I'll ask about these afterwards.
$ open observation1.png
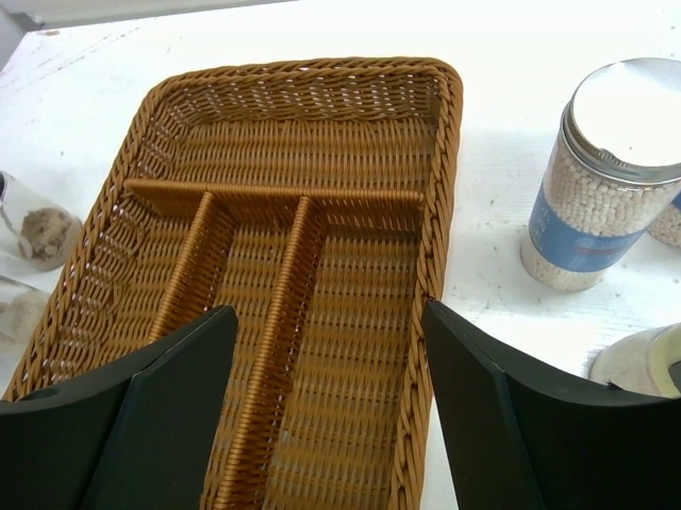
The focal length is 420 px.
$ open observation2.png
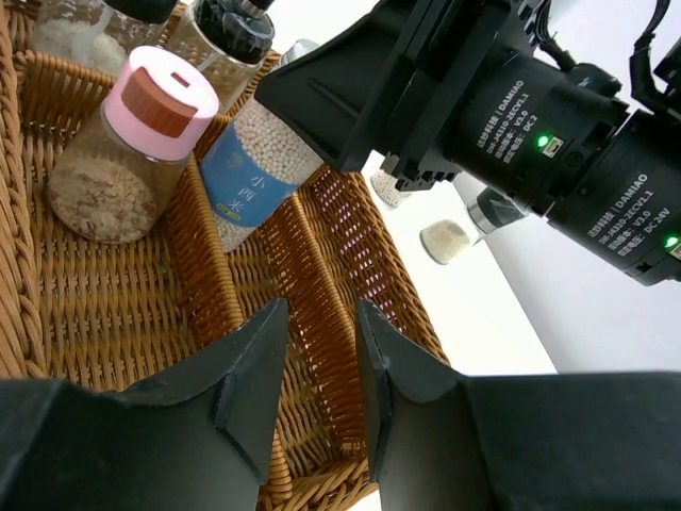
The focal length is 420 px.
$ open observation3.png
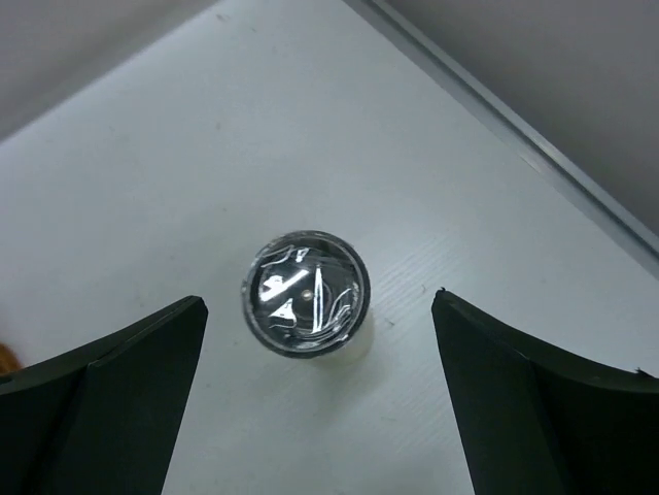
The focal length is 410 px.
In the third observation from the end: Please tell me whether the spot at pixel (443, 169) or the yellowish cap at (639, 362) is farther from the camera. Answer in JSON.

{"answer": "spot at pixel (443, 169)"}

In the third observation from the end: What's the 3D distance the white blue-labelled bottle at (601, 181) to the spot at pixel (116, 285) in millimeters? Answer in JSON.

{"answer_mm": 366}

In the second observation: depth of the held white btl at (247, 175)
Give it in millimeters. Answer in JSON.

{"answer_mm": 252}

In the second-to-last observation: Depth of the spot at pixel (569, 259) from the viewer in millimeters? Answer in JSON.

{"answer_mm": 724}

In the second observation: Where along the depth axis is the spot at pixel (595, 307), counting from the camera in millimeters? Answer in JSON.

{"answer_mm": 696}

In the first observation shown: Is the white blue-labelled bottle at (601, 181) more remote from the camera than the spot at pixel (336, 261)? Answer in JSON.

{"answer": false}

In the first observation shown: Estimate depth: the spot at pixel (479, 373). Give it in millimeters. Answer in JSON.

{"answer_mm": 88}

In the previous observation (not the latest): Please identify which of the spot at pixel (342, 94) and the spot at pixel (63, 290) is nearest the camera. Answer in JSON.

{"answer": "spot at pixel (342, 94)"}

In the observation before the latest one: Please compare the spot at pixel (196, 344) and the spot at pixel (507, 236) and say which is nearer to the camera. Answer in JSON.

{"answer": "spot at pixel (196, 344)"}

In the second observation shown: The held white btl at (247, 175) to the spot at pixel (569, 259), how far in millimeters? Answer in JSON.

{"answer_mm": 666}

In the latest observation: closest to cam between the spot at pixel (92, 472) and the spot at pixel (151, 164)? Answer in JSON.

{"answer": "spot at pixel (92, 472)"}

